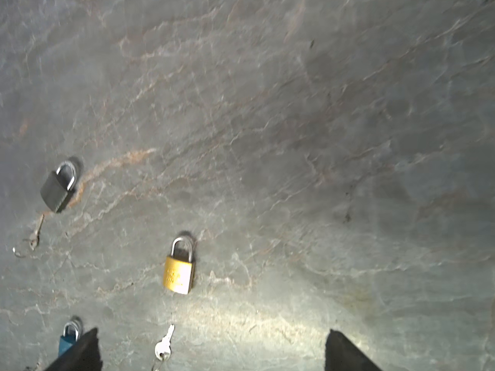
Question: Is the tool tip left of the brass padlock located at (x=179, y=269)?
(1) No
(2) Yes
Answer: (1) No

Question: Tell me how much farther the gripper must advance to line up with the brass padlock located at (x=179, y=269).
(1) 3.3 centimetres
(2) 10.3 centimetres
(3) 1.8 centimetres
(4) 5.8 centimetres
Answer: (2) 10.3 centimetres

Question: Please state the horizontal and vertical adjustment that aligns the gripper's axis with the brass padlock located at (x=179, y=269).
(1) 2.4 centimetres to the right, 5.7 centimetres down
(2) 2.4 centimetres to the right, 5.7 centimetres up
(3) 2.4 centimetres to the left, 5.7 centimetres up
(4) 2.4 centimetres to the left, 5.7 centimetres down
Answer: (4) 2.4 centimetres to the left, 5.7 centimetres down

